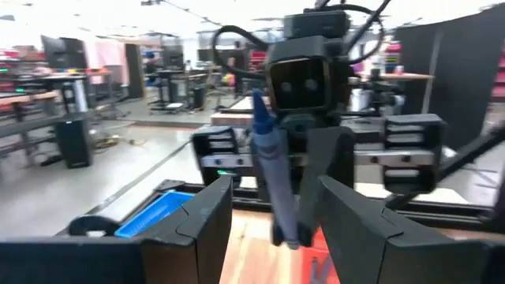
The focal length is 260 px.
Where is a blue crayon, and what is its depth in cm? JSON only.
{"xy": [271, 149], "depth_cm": 8.8}
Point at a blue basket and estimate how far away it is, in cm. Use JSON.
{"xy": [170, 201], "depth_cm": 53.9}
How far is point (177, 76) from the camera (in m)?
5.396
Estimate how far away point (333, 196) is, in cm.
8.6
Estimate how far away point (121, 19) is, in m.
4.776
